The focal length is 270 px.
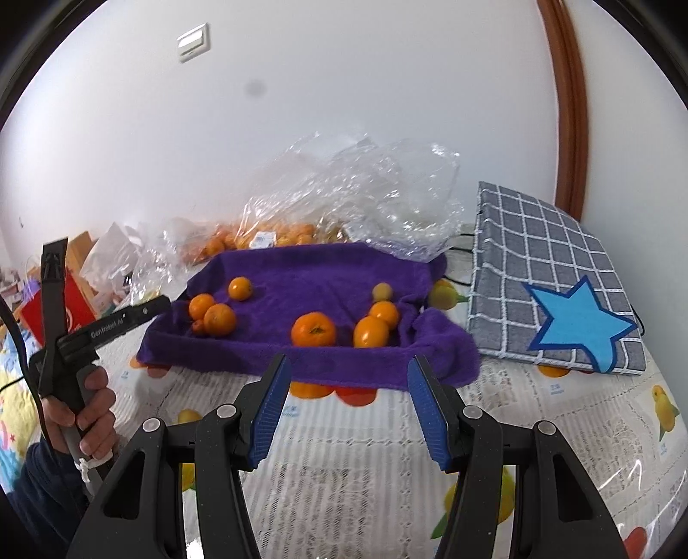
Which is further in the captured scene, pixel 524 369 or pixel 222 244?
pixel 222 244

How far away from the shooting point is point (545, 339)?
204mm

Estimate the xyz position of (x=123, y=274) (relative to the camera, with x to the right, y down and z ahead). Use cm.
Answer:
(-54.3, -4.4, 46.5)

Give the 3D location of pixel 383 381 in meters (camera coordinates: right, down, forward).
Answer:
(0.029, 0.076, 0.218)

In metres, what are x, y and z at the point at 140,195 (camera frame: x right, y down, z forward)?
(-0.601, -0.280, 0.550)

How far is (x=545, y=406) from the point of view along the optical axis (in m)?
0.170

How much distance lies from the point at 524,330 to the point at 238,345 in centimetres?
28.1

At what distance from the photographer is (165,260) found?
0.415 m

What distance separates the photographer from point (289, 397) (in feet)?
0.740

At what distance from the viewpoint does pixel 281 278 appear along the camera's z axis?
390mm

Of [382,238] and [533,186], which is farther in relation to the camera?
[533,186]

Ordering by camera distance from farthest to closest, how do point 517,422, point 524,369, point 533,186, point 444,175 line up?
point 533,186
point 444,175
point 524,369
point 517,422

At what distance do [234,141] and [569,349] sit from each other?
668 mm

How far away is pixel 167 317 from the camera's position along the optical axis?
0.953 ft

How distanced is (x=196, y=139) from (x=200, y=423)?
2.117 feet

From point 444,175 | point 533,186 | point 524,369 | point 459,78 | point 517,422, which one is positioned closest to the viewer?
point 517,422

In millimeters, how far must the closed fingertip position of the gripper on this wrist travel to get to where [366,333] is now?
108

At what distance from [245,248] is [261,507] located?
1.467ft

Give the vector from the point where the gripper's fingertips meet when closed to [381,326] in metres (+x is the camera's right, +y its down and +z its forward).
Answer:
(0.029, -0.006, 0.111)

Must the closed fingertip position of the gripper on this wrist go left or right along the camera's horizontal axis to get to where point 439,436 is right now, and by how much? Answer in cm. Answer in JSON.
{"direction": "right", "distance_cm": 2.7}

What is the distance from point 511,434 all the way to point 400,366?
0.476 feet

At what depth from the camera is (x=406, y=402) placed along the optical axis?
20.9cm

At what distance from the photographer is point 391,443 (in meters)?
0.178

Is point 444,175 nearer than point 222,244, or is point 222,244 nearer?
point 444,175

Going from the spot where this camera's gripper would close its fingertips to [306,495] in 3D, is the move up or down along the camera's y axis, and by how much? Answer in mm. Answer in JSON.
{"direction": "down", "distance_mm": 108}

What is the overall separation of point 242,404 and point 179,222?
49.2 cm

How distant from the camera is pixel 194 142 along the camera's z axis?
18.49 inches
